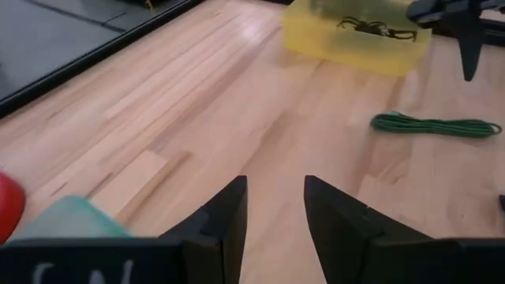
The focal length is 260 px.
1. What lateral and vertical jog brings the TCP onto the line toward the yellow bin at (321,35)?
Right: 11.0cm, up: 8.4cm
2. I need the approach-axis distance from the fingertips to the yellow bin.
40.8cm
